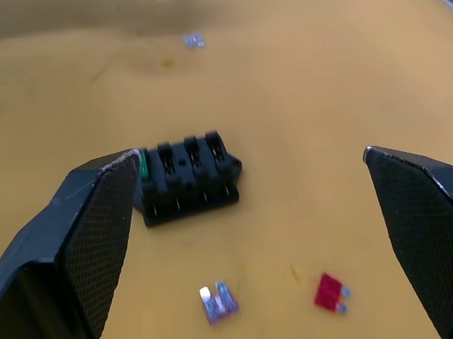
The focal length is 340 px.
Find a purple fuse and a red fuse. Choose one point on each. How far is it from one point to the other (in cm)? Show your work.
Purple fuse: pixel (220, 305), depth ≈ 18.6 cm
Red fuse: pixel (331, 288), depth ≈ 19.1 cm
Difference across the image ≈ 6.4 cm
Depth difference = 19.1 − 18.6 = 0.5 cm
Distance = √(difference across the image² + depth difference²) = √(6.4² + 0.5²) = 6.4 cm
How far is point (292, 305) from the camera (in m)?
0.188
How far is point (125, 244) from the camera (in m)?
0.088
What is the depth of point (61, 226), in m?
0.061
